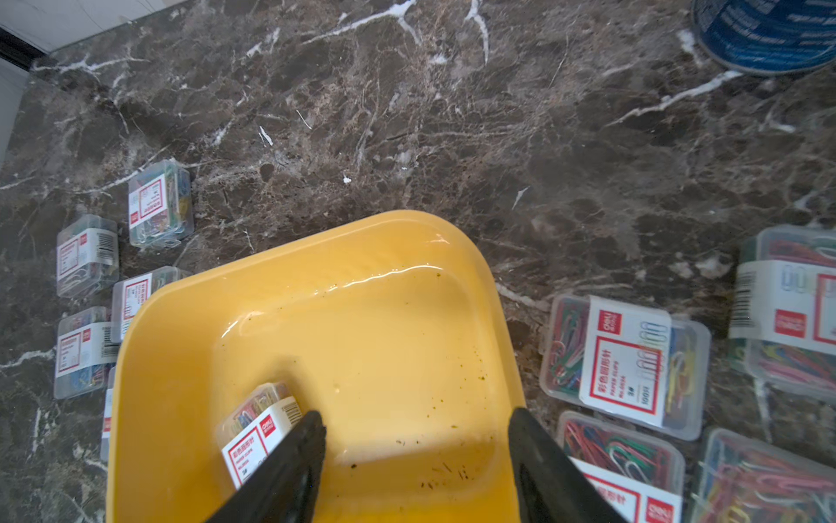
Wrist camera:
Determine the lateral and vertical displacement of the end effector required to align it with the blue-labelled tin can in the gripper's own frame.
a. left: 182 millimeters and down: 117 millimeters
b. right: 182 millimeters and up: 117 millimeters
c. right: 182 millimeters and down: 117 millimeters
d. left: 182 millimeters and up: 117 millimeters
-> b
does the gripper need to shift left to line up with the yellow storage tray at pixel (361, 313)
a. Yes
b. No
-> a
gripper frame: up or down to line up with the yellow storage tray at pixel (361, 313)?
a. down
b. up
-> a
